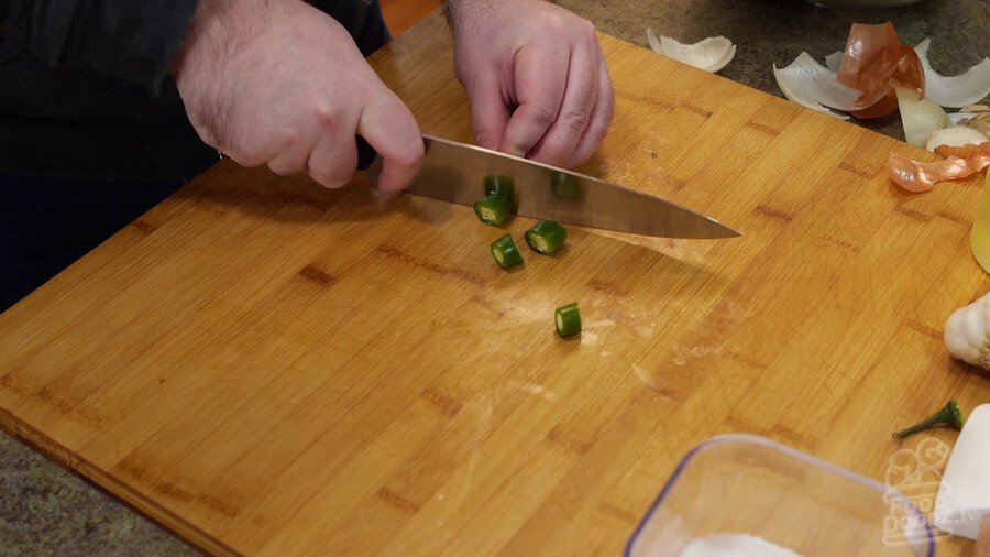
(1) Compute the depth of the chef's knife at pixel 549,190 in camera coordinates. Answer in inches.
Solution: 38.0 inches
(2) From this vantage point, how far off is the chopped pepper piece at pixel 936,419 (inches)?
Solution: 33.9 inches
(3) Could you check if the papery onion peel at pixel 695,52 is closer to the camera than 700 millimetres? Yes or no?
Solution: no
